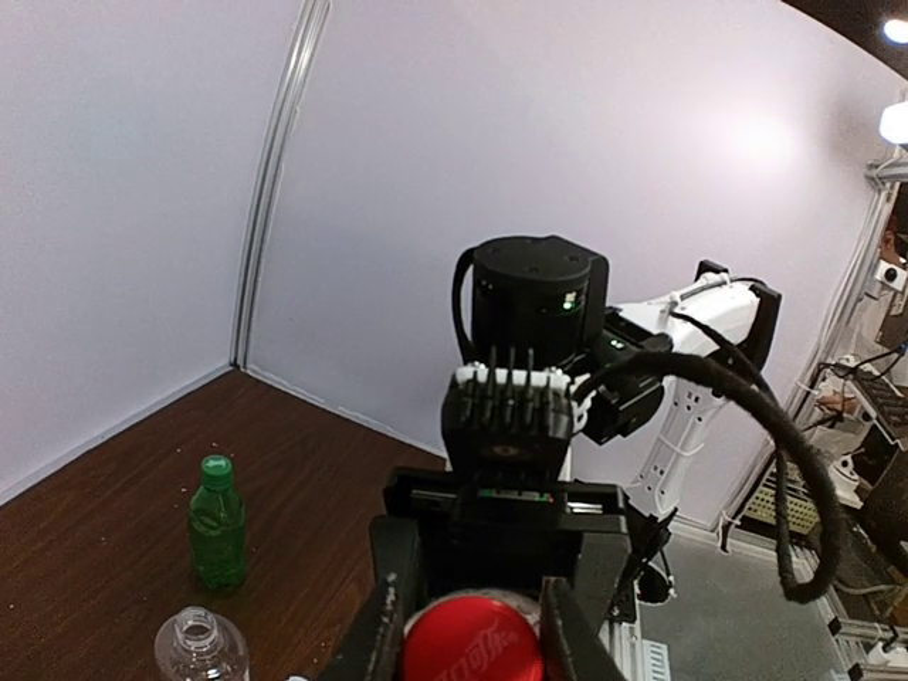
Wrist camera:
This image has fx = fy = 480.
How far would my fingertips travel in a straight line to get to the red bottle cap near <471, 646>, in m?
0.014
